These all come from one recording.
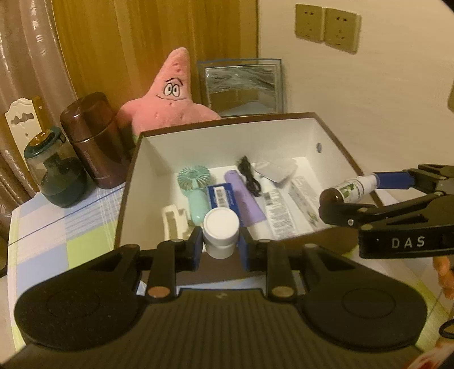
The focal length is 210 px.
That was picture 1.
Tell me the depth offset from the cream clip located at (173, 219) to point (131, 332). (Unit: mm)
-297
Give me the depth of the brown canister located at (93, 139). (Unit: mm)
349
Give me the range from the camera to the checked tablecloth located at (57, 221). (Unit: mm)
364
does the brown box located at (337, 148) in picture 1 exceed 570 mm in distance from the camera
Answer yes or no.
No
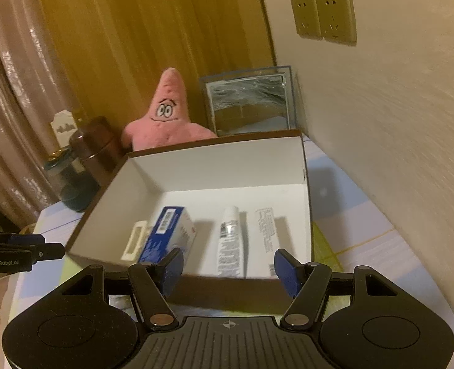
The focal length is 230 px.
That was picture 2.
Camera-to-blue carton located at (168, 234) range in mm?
318
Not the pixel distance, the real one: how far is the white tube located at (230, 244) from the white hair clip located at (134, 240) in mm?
173
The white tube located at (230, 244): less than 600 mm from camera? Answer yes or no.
Yes
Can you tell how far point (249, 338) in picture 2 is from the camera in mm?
48
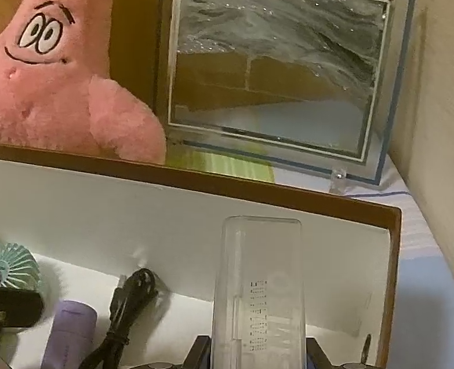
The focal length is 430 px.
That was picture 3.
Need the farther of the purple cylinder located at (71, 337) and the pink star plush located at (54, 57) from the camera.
pink star plush
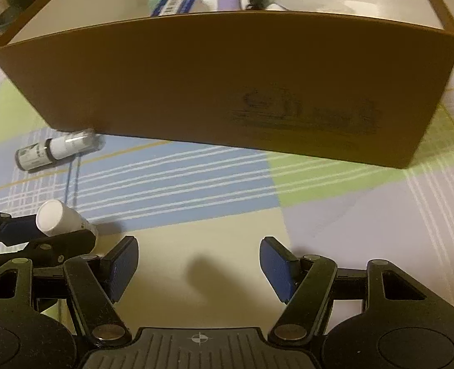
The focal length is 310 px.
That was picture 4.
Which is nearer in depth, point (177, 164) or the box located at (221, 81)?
box located at (221, 81)
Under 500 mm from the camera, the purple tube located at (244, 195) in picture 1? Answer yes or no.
Yes
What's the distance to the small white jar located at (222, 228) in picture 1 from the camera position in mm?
132
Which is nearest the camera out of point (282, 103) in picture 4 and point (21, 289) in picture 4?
point (21, 289) in picture 4
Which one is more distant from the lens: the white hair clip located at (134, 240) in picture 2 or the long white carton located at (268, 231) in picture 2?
white hair clip
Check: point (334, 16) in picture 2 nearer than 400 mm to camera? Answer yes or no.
Yes
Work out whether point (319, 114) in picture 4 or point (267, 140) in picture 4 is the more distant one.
point (267, 140) in picture 4
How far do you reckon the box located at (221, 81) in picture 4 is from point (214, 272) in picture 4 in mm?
118
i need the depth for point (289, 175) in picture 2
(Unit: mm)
405
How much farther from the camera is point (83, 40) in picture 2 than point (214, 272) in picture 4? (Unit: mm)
186
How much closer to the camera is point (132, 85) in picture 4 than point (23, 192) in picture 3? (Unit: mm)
76
